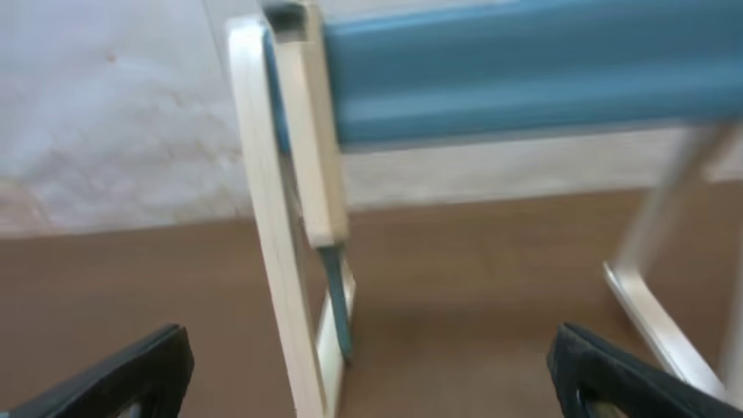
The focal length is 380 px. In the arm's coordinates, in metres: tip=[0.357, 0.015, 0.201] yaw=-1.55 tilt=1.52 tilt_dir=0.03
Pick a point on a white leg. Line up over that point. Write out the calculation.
White leg: at (269, 233)
Going straight down, the gripper lands: below the image
Offset right in the image ≈ -0.073 m
Offset up in the image ≈ 0.129 m
Image right, in the arm's axes = (cos(yaw), sin(yaw)) = (cos(-1.55), sin(-1.55)) = (0.021, -1.000)
Image up, in the arm's axes = (-sin(yaw), cos(yaw)) = (1.000, 0.021)
Move = offset right · image right + offset up · image up = -0.073 · (0.021, -1.000) + 0.129 · (1.000, 0.021) = (0.127, 0.076) m
Goal = tip + move = (0.357, 0.015) + (0.127, 0.076) = (0.484, 0.091) m
Distance to move = √(0.127² + 0.076²) = 0.148 m
Lined up to begin with (within 0.02 m)? 0.148 ≥ 0.02, so no
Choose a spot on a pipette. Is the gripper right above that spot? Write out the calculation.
Pipette: at (326, 197)
Going straight down, the gripper lands: below the image
Offset right in the image ≈ -0.028 m
Offset up in the image ≈ 0.107 m
Image right, in the arm's axes = (cos(yaw), sin(yaw)) = (cos(-1.55), sin(-1.55)) = (0.021, -1.000)
Image up, in the arm's axes = (-sin(yaw), cos(yaw)) = (1.000, 0.021)
Move = offset right · image right + offset up · image up = -0.028 · (0.021, -1.000) + 0.107 · (1.000, 0.021) = (0.106, 0.030) m
Goal = tip + move = (0.357, 0.015) + (0.106, 0.030) = (0.463, 0.045) m
Distance to move = √(0.106² + 0.030²) = 0.110 m
Lined up (within 0.02 m)? 0.110 ≥ 0.02, so no
